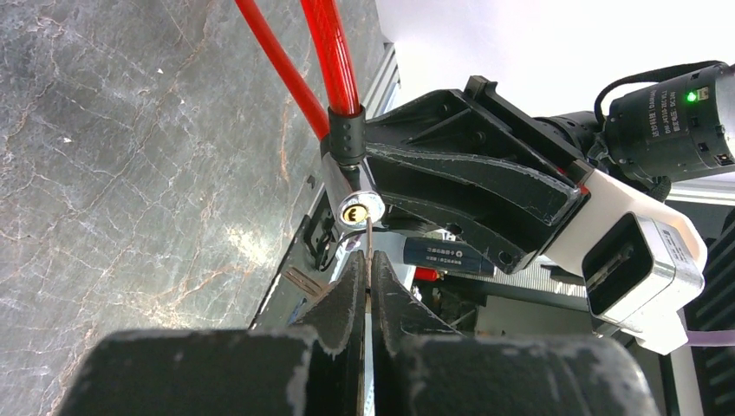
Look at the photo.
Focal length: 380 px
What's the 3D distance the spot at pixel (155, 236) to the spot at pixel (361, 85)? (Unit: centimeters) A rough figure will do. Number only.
38

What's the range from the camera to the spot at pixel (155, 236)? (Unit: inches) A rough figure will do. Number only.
10

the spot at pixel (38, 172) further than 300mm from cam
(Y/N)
N

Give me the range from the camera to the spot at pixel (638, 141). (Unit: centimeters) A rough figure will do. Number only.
22

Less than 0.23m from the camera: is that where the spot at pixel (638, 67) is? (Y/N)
N

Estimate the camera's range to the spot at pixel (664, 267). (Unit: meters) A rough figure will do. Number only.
0.16

